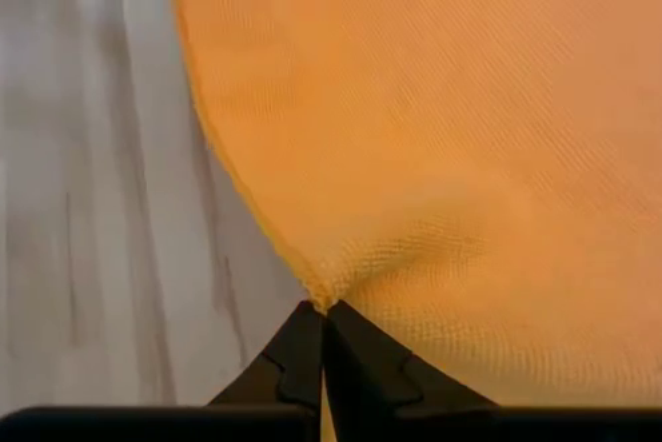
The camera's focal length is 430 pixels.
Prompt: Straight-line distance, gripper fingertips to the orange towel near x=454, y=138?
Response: 117 mm

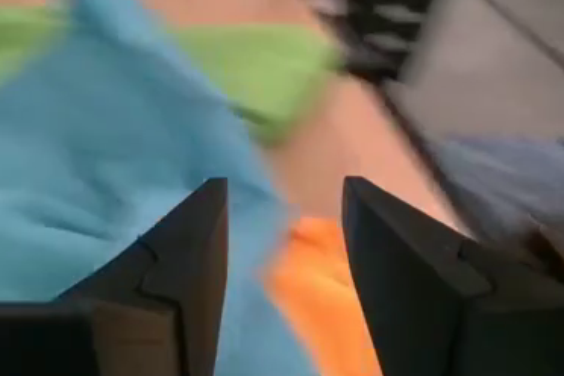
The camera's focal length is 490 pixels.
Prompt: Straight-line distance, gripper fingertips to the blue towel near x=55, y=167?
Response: 182 mm

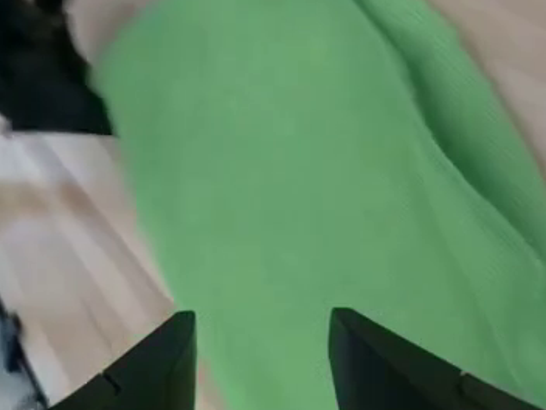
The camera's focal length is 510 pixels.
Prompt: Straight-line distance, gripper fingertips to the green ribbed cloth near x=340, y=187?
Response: 132 mm

